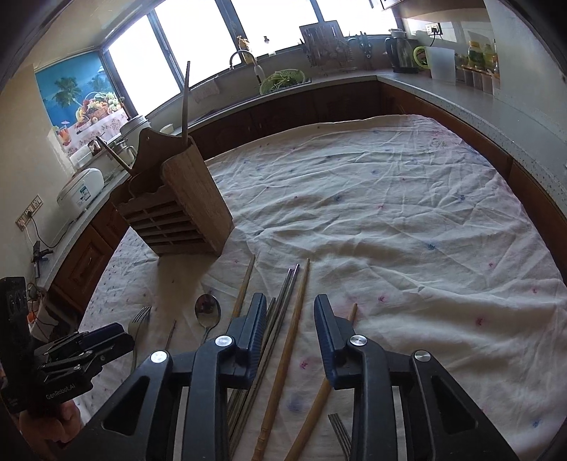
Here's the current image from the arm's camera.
The surface at (283, 87) lies at roughly 1085 mm from the camera.
The surface at (152, 367) appears at a camera distance of 58 mm.
By my estimate, the surface at (386, 227) is 222 mm from the camera.
In terms of distance to the camera, between the surface at (421, 205) and the surface at (235, 137) the larger belongs to the surface at (235, 137).
A string stretched from the surface at (152, 367) to the surface at (235, 137) would measure 1309 mm.
